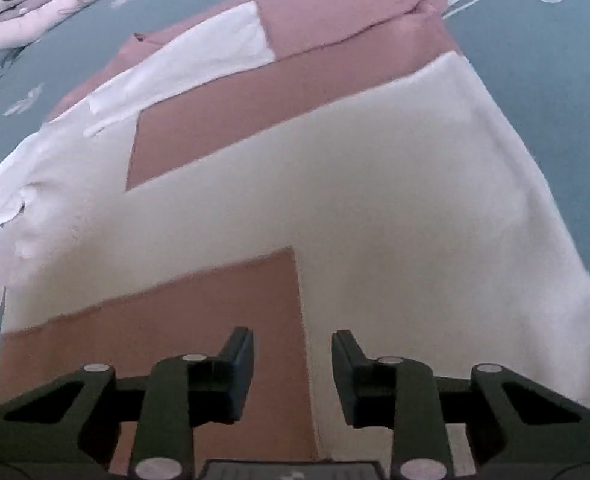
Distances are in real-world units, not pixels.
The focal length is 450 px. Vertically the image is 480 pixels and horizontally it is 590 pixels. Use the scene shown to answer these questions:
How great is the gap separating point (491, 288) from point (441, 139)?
9.8cm

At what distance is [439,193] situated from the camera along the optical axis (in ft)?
0.764

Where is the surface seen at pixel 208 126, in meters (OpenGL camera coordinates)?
(-0.068, 0.089, -0.341)

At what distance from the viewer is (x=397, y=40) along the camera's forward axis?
309 mm

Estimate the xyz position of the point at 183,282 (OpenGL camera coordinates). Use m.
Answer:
(-0.070, -0.026, -0.274)

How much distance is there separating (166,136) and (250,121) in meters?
0.083

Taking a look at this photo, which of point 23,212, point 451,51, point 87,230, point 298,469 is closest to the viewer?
point 298,469

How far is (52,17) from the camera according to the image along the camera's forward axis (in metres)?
0.857

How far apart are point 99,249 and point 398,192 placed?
0.225 metres

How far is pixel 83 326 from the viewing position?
0.958 ft

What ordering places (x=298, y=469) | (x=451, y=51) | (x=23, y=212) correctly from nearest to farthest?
(x=298, y=469)
(x=451, y=51)
(x=23, y=212)

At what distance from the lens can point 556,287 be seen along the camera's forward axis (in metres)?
0.183

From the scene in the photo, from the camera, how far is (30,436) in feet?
0.190

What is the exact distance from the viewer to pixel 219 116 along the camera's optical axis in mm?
343

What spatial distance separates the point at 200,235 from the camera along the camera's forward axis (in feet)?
0.942

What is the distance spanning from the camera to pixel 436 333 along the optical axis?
198mm

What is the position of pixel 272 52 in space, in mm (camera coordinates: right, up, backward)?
(-19, 158, -358)

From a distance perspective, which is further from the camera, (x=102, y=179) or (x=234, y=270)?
(x=102, y=179)

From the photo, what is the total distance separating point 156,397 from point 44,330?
28.9 centimetres

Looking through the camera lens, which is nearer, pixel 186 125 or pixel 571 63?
pixel 571 63

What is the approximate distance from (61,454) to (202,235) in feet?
0.770

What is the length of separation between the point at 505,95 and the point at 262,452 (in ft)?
0.815

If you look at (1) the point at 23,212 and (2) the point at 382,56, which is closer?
(2) the point at 382,56
